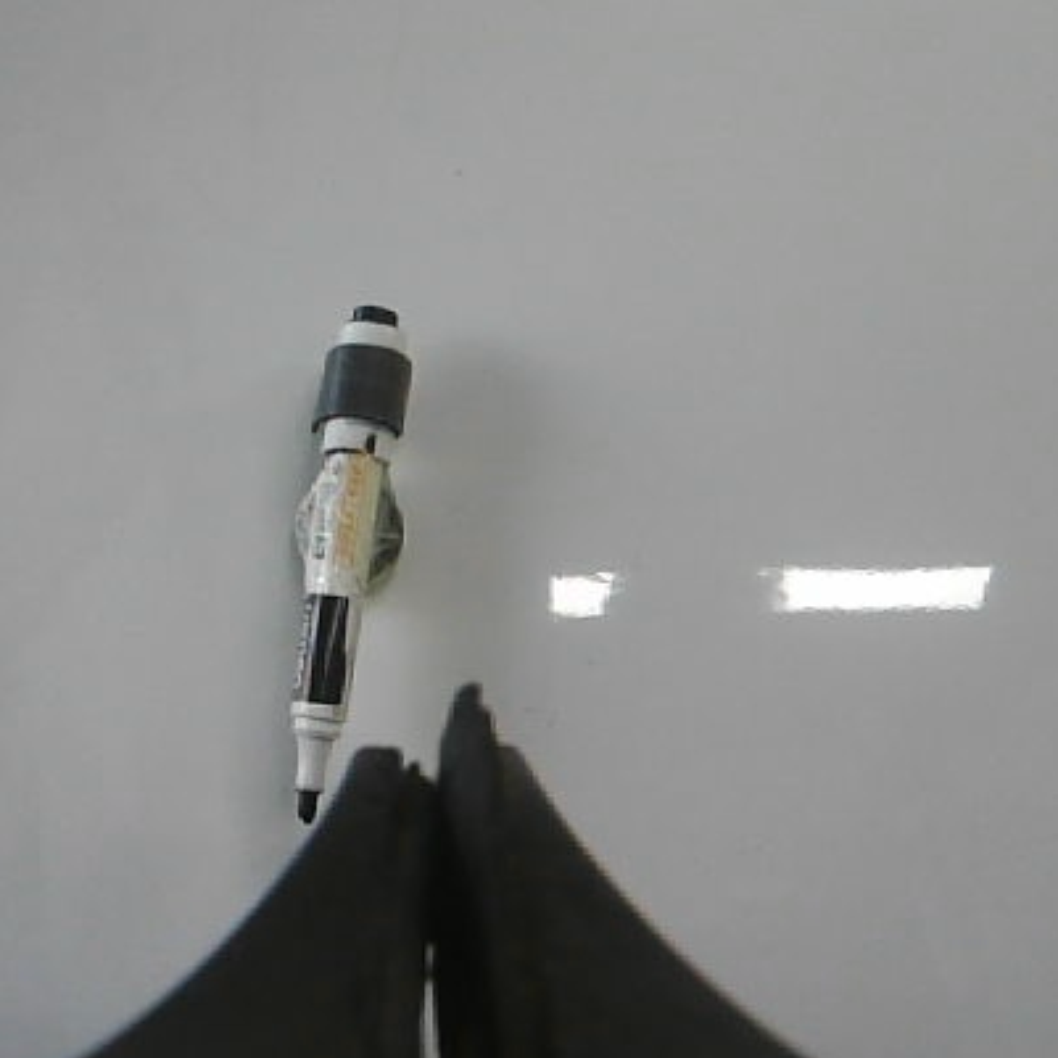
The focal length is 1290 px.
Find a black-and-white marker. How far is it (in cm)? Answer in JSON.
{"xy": [339, 563], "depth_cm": 34.0}
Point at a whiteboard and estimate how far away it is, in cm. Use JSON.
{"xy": [916, 286], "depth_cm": 37.9}
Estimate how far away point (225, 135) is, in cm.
38.8
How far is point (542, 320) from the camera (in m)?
0.380
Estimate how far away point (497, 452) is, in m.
0.374
